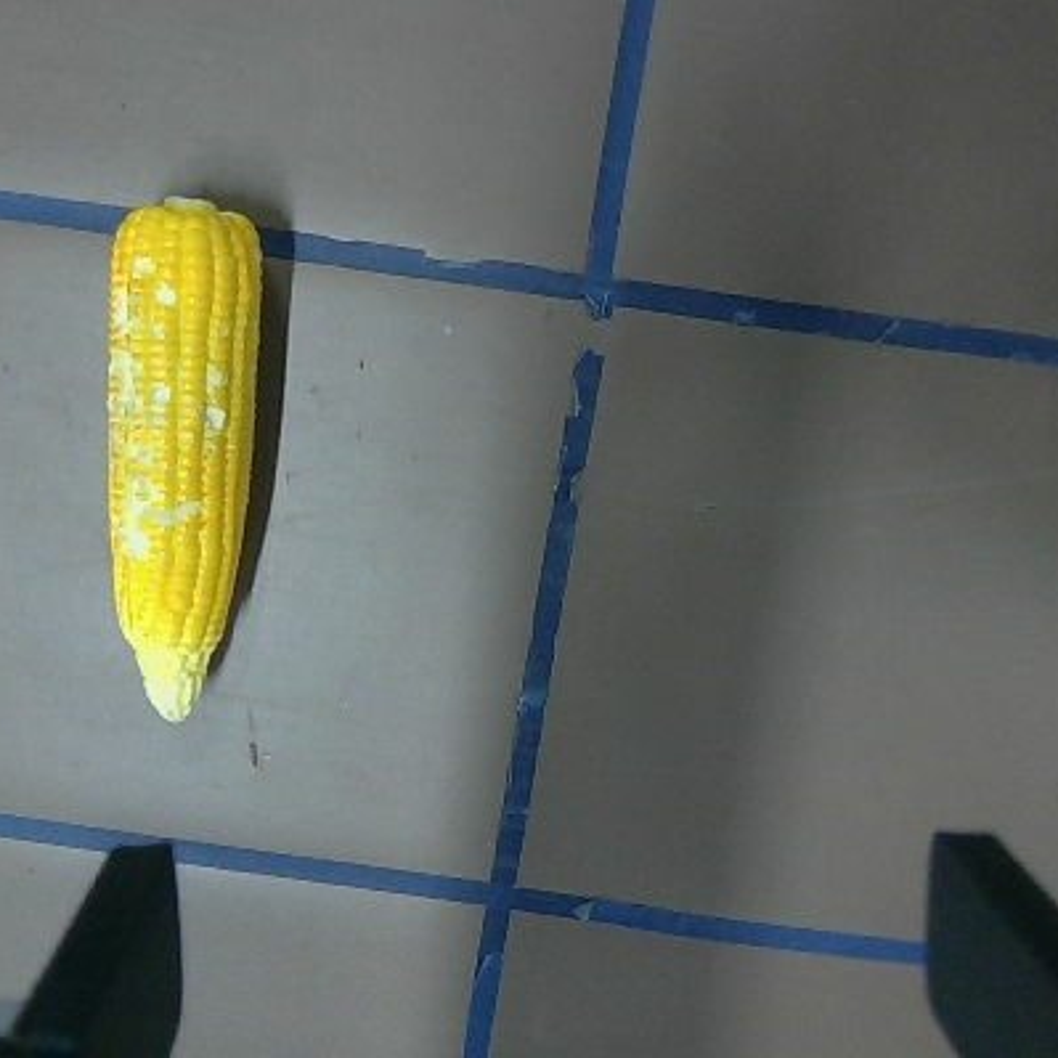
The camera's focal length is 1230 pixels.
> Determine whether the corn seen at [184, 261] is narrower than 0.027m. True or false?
false
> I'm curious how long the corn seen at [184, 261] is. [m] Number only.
0.182
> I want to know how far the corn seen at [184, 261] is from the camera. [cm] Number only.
38.8
